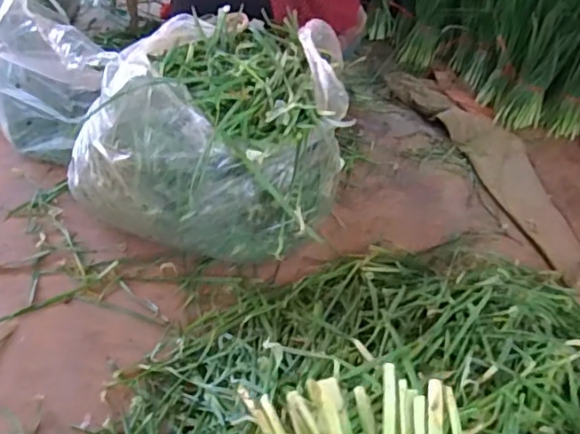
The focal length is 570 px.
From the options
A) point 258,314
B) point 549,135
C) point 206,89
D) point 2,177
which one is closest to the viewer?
point 206,89

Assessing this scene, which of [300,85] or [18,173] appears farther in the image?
[18,173]

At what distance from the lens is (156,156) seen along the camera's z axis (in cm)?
95.7

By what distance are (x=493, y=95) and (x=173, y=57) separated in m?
1.049

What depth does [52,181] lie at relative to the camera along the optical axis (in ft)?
4.275

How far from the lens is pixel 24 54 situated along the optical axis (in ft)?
4.200

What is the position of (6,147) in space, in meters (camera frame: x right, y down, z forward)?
(-0.685, -0.168, 1.309)

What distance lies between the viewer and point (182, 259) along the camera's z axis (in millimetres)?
1116

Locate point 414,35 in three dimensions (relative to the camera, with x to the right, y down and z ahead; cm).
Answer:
(40.0, -59.0, 191.3)

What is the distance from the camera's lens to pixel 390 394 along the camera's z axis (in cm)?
35.3

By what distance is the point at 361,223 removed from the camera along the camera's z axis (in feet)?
4.429

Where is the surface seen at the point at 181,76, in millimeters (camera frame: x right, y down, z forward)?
(-181, -234, 934)

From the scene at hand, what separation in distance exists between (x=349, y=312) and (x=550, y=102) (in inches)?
39.44

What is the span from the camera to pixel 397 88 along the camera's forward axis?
1.725 metres

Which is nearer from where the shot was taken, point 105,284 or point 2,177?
point 105,284

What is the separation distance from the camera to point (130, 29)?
5.851ft

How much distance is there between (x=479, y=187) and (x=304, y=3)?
2.057 ft

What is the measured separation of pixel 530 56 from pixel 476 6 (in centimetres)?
28.0

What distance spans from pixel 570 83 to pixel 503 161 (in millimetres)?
284

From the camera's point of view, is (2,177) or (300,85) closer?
(300,85)

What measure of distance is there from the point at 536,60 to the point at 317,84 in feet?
2.916

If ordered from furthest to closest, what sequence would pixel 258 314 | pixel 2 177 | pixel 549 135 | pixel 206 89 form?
pixel 549 135 → pixel 2 177 → pixel 258 314 → pixel 206 89

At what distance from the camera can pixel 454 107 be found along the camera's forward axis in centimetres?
166.6
